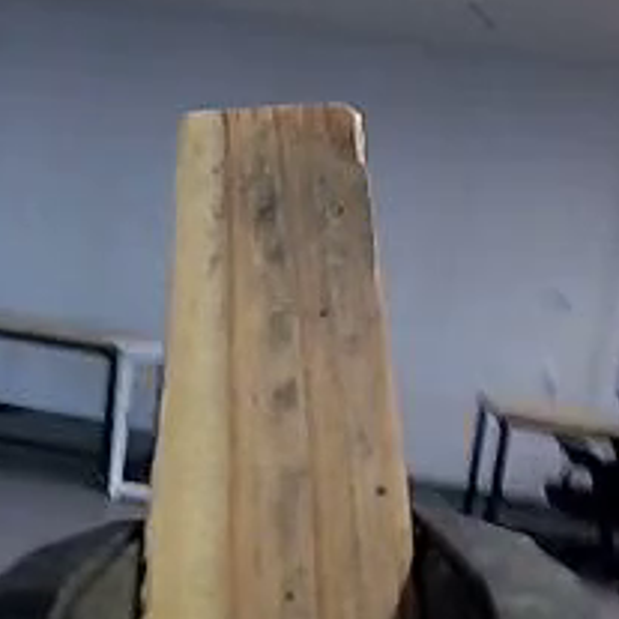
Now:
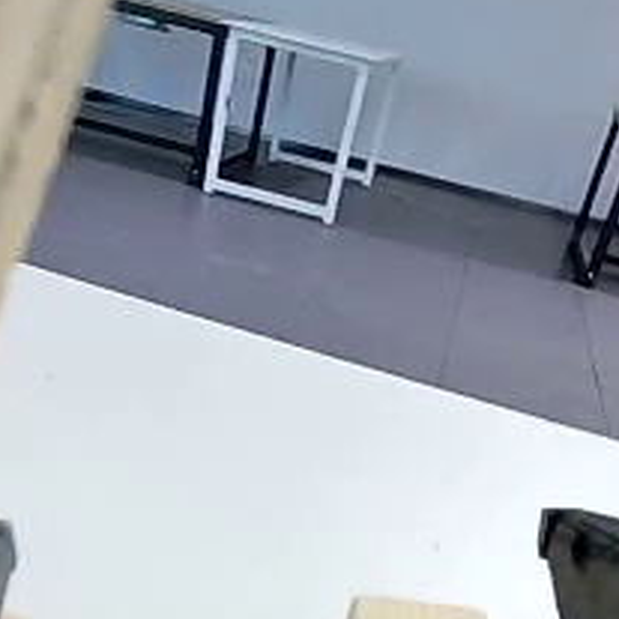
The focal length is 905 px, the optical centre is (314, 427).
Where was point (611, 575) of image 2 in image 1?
on the gripper
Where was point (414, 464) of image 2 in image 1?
out of view
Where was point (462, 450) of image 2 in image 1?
out of view
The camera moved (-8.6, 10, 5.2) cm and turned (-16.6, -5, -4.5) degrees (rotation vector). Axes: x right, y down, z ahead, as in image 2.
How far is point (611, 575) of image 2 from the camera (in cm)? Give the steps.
In image 1: it moves with the camera, so can't triangulate
Depth ≈ 8.6 cm
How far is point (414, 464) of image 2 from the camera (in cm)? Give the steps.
In image 1: out of view, so can't triangulate
Depth ≈ 37.0 cm
